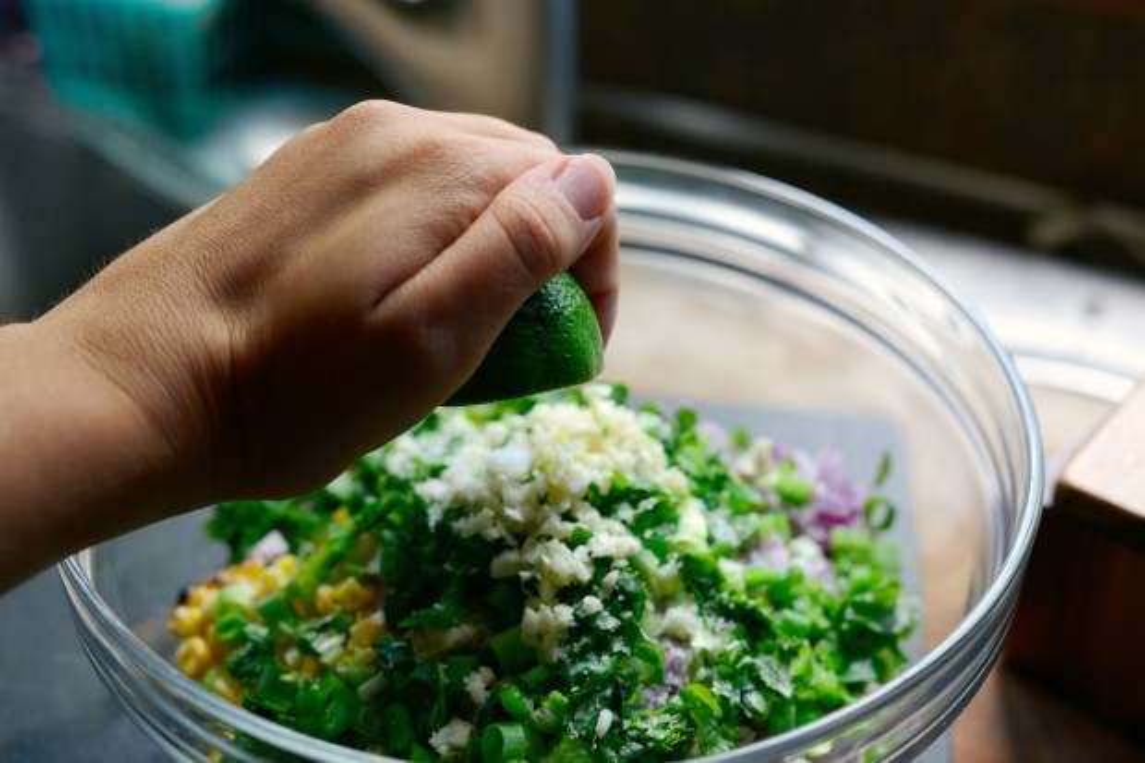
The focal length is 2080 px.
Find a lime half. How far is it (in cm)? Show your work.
Pixel: (540, 348)
Opposite edges: (445, 403), (591, 307)
Apparent span = sqrt((591 - 445)^2 + (403 - 307)^2) = 175 px
True span ≈ 4.8 cm
Depth = focal length * true span / apparent span = 2080 * 4.8 / 175 = 57.1 cm
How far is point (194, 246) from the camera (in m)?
0.560
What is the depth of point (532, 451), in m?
0.641
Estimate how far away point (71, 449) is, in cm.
51.8
